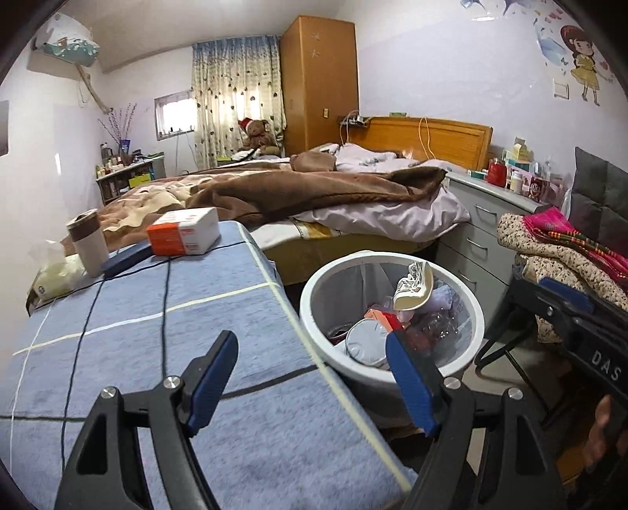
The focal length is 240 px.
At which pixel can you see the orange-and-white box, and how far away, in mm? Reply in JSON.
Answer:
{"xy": [183, 235], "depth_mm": 401}

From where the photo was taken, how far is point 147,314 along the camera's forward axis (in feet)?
0.93

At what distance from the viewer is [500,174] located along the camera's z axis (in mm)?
624

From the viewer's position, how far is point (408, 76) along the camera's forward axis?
1.22 meters

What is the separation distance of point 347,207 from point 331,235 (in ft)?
0.35

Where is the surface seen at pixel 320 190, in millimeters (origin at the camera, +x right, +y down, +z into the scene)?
(30, -262, 761)

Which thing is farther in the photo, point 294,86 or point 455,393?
point 294,86

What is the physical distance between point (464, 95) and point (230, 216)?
1424 mm

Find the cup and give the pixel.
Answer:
(88, 245)

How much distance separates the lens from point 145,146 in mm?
1993

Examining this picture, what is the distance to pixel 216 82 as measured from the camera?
6.214 feet

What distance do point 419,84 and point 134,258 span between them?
183.7 cm

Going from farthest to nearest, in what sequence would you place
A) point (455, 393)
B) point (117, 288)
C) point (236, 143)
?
1. point (236, 143)
2. point (117, 288)
3. point (455, 393)

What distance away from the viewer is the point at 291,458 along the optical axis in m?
0.15

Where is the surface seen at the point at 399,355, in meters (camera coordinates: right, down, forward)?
(0.038, 0.037, 0.096)

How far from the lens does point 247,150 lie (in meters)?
2.31

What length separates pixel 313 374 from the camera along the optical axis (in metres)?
0.21

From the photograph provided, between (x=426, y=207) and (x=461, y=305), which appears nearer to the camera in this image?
(x=461, y=305)

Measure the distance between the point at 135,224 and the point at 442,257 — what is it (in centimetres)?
125.5

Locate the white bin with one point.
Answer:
(393,314)

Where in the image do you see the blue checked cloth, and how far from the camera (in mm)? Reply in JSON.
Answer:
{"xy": [157, 353], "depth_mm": 229}
